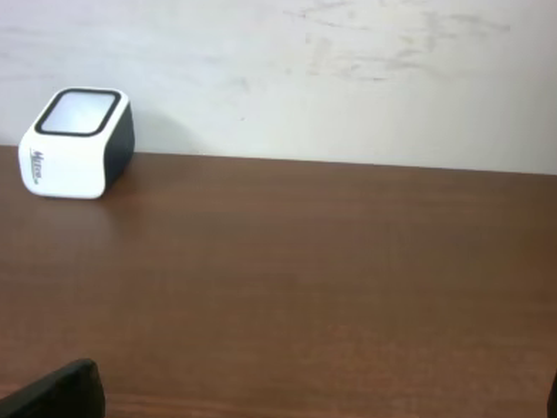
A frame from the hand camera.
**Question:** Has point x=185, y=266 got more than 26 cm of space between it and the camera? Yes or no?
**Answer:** yes

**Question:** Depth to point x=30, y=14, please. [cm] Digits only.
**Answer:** 58

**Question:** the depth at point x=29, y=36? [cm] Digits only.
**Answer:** 59

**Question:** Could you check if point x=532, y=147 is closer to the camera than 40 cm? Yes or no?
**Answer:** no

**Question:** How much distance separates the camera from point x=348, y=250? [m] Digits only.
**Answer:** 0.44

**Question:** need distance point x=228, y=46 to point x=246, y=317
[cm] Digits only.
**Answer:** 35

